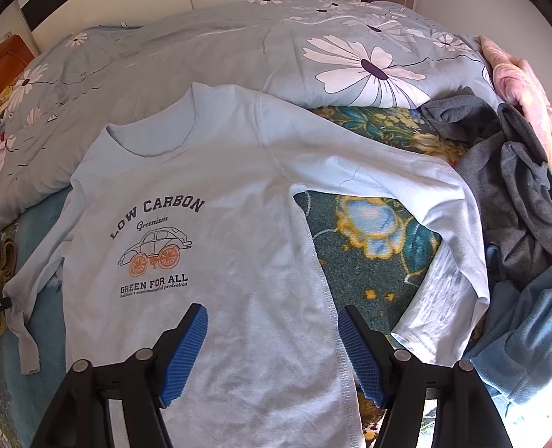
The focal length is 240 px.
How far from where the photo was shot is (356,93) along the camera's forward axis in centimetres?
27.1

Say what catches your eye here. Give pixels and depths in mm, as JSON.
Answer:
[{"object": "floral duvet", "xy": [227, 50], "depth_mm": 330}, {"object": "pale blue long-sleeved shirt", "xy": [227, 281], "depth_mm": 208}]

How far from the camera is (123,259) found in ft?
0.747

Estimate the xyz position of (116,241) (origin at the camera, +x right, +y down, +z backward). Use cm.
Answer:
(-19.3, 1.7, -24.1)

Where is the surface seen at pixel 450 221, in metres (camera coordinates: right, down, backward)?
(0.163, -0.006, -0.179)

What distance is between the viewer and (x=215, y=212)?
0.242m

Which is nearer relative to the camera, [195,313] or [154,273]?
[195,313]

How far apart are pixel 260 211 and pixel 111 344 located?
215 millimetres

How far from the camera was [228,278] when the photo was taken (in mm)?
209

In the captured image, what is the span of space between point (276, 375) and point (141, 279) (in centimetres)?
16.4

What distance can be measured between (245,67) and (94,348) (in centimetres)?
41.5

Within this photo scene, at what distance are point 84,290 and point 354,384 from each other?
319 millimetres

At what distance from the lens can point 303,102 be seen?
283 millimetres

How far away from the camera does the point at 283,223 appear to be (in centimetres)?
22.6

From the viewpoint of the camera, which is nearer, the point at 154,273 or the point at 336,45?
the point at 154,273

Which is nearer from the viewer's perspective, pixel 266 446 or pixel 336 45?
pixel 266 446

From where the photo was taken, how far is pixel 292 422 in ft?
0.469

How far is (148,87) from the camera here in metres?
0.313
